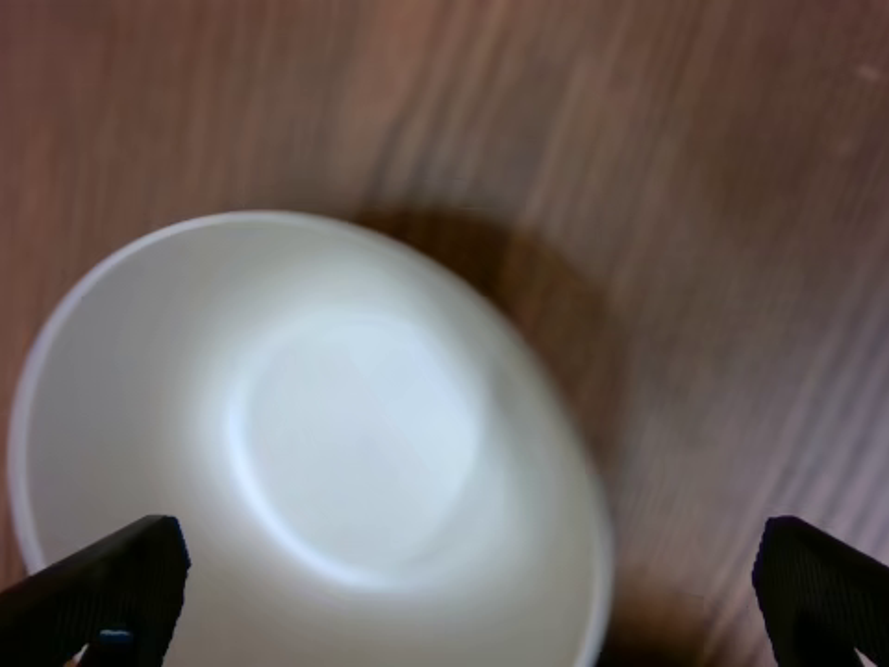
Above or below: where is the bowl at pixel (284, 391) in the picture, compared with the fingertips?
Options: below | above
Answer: above
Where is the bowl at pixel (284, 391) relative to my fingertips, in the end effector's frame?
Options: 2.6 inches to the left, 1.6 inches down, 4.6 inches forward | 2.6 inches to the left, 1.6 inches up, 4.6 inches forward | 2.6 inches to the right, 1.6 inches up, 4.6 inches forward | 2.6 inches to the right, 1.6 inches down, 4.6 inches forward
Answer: 2.6 inches to the left, 1.6 inches down, 4.6 inches forward
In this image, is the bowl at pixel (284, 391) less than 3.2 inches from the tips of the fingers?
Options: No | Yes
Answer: No
